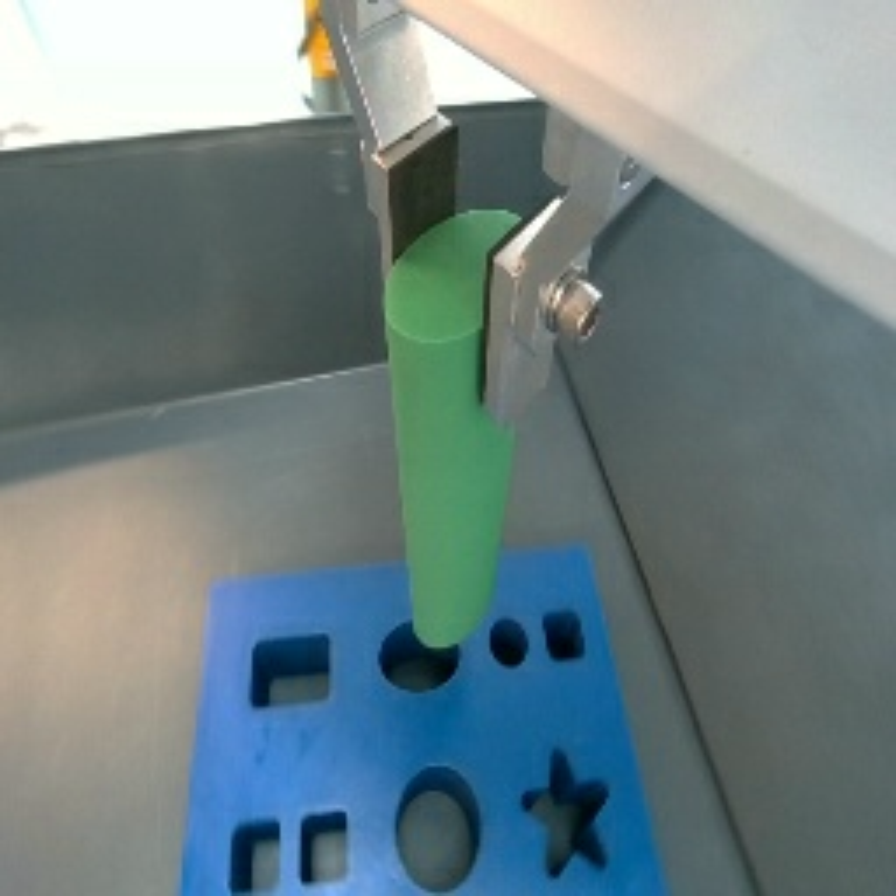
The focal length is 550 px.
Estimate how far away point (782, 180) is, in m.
0.06
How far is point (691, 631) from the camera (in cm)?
35.5
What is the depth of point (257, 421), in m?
0.43
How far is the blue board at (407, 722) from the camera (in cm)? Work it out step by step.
Real size ≈ 22.7 cm
Edges: (197, 722), (624, 722)
Size in pixels = 624 - 197 = 427 px
Depth = focal length · real size / size in pixels = 550 · 22.7 / 427 = 29.2 cm
